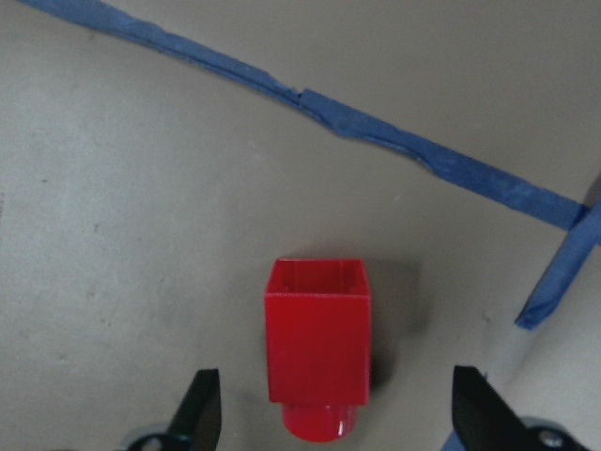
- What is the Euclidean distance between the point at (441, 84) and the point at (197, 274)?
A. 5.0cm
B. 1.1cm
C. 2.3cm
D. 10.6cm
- D. 10.6cm
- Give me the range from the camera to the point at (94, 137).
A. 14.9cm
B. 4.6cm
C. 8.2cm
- A. 14.9cm
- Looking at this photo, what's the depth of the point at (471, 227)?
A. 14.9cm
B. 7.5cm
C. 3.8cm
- A. 14.9cm
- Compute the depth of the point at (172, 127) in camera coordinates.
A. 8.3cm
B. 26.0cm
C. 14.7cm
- C. 14.7cm
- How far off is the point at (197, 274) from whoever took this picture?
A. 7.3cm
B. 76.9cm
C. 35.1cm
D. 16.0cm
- D. 16.0cm
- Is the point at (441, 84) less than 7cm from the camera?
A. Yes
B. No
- B. No
